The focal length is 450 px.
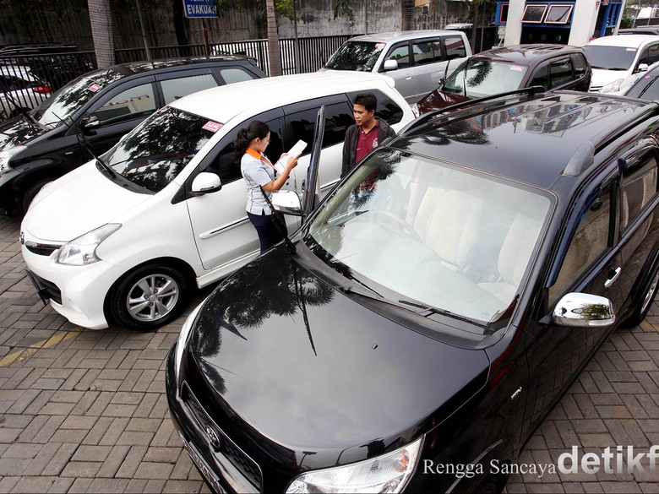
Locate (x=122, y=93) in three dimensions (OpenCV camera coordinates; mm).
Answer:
(-2721, -2025, 5906)

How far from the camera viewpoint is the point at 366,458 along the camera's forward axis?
1.81 metres

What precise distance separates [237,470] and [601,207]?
7.92ft

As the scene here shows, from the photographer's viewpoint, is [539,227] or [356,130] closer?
[539,227]

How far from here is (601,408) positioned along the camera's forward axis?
3.17 m

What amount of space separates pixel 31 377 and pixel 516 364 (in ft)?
11.8

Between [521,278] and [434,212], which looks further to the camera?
[434,212]

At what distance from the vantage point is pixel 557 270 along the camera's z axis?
229 centimetres

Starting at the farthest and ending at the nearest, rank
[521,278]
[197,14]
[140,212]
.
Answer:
[197,14] > [140,212] > [521,278]

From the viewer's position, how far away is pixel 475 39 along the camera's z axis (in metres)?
19.5

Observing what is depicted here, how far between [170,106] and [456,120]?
3001mm

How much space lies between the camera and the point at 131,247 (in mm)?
3621

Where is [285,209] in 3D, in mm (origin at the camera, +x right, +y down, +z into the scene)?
(-317, -272, 3203)

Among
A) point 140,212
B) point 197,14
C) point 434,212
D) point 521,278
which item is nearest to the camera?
point 521,278

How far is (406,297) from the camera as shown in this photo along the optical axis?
241 centimetres

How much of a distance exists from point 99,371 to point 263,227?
176cm

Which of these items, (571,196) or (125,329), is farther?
(125,329)

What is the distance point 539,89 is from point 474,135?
59.2 inches

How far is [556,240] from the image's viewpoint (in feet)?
7.45

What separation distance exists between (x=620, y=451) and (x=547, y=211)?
173 centimetres

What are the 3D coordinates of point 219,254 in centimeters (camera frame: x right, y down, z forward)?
(-102, 7, 413)

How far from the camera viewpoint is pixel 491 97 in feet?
12.3

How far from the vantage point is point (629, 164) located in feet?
9.20
